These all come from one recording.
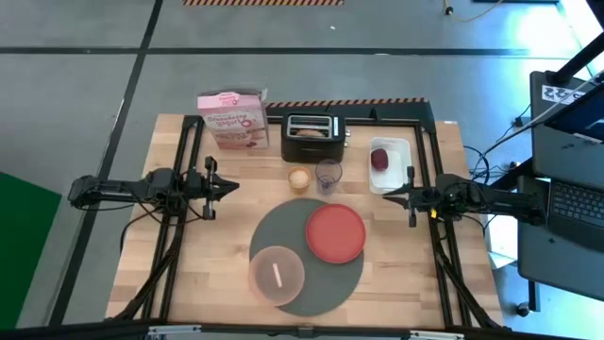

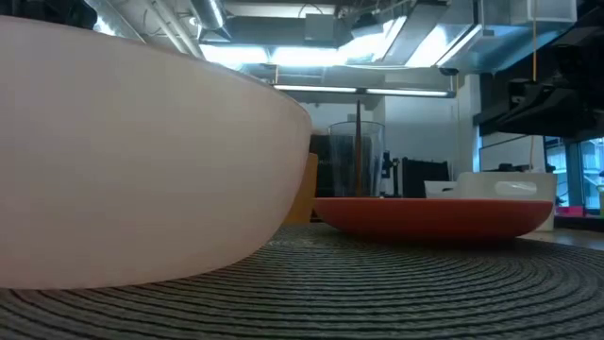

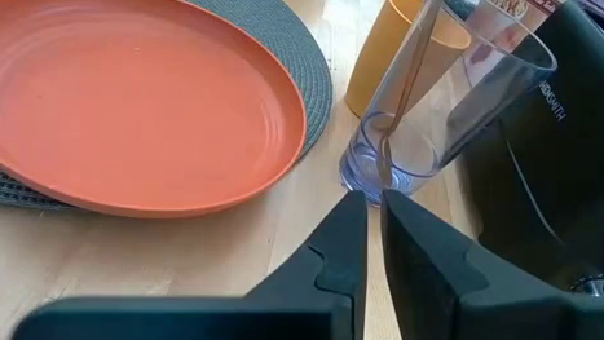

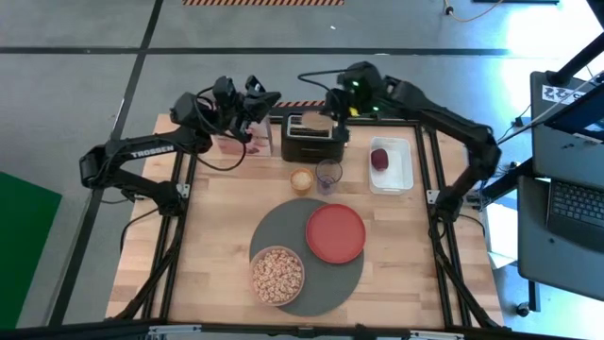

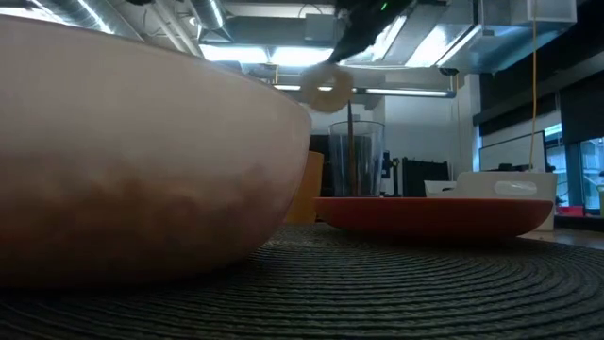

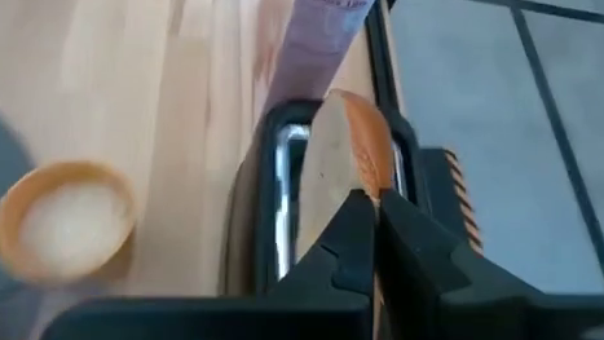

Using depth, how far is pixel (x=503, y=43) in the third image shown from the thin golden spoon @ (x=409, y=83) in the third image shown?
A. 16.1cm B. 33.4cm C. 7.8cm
C
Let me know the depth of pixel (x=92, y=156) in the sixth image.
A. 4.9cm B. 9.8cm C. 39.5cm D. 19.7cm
C
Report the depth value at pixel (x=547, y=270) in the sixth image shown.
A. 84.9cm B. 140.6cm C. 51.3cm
B
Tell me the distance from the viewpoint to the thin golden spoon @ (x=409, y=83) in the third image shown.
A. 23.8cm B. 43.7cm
A
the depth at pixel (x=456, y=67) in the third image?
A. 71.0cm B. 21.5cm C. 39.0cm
B
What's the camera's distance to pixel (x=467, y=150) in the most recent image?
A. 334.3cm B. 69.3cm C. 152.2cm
C
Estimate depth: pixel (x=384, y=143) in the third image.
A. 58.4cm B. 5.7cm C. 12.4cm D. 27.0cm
D
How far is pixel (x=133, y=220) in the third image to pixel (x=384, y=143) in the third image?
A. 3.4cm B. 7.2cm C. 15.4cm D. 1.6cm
C
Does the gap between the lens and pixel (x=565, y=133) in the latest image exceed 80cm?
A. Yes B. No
A
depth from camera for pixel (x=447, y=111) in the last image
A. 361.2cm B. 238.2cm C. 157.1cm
C
